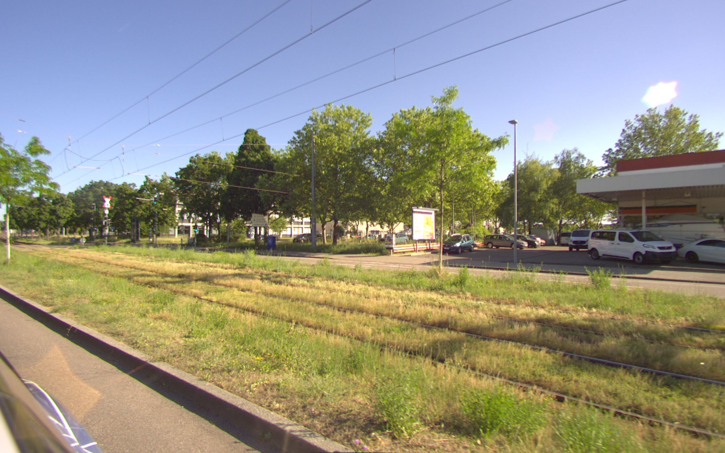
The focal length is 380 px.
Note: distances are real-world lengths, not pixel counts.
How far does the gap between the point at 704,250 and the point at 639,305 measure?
17.5m

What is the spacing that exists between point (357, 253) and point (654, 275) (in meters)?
20.8

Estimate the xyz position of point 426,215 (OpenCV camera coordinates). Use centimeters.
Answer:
(633, -83, 3400)

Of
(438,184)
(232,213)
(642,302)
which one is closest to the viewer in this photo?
(642,302)

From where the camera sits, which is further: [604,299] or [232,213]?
[232,213]

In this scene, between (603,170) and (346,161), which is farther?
(603,170)

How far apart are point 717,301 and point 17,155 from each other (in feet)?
82.1

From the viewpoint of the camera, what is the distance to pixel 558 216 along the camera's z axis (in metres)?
49.7

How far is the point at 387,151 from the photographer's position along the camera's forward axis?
118 ft

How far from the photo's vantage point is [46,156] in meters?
17.2

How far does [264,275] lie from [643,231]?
21.6 metres

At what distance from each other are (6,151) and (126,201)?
6802 centimetres

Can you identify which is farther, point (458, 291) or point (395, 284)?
point (395, 284)

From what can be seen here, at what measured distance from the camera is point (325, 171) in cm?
4312

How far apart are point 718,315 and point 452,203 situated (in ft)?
99.5

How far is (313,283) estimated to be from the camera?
1237 centimetres

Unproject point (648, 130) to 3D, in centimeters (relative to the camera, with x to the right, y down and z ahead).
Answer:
(3941, -1251, 5092)

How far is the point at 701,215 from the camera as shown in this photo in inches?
1072

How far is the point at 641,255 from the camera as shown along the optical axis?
20.8 meters

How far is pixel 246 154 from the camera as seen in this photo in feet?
146

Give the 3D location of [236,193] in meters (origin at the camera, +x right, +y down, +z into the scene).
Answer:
(-13.94, -3.61, 43.64)

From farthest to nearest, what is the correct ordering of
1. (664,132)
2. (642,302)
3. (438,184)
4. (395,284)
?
(664,132) → (438,184) → (395,284) → (642,302)

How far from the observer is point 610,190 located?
22611 mm
